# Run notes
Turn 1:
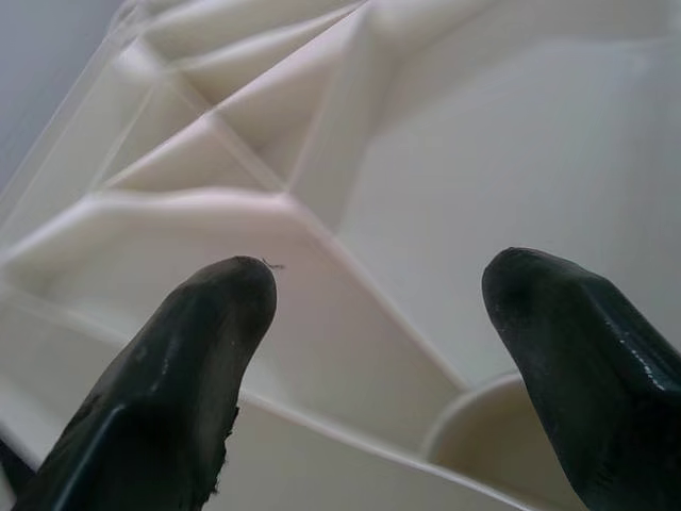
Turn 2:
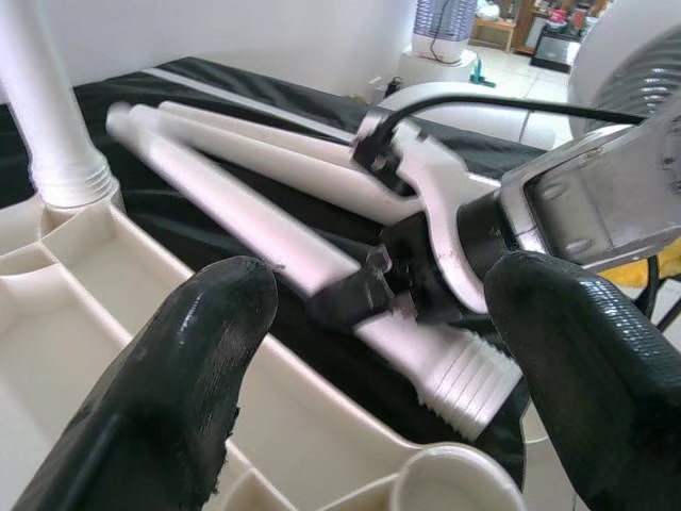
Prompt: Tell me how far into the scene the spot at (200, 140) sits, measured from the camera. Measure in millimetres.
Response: 425

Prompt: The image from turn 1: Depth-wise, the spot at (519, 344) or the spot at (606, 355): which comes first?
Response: spot at (606, 355)

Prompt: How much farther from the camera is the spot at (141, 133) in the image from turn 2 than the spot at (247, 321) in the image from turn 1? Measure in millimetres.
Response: 314

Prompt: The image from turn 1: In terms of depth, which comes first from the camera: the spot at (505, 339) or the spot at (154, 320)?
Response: spot at (154, 320)

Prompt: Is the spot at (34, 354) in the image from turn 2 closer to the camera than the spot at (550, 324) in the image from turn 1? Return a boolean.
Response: false

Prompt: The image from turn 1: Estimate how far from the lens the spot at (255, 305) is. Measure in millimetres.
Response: 89

